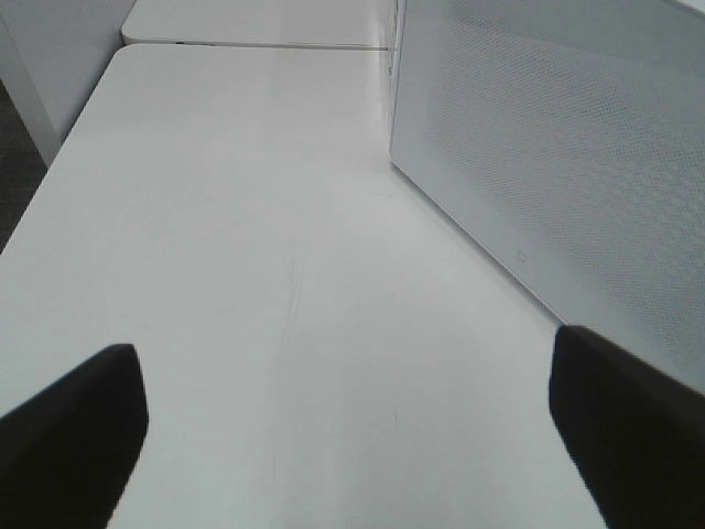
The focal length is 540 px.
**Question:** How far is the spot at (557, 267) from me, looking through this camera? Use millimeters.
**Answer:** Approx. 411 millimeters

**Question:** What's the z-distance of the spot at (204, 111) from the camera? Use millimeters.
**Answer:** Approx. 620 millimeters

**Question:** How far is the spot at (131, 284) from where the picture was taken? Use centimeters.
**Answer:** Approx. 45.4 centimeters

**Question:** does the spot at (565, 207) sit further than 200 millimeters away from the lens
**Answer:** Yes

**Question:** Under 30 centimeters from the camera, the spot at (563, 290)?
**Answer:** No

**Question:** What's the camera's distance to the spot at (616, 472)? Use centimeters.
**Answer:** Approx. 9.8 centimeters

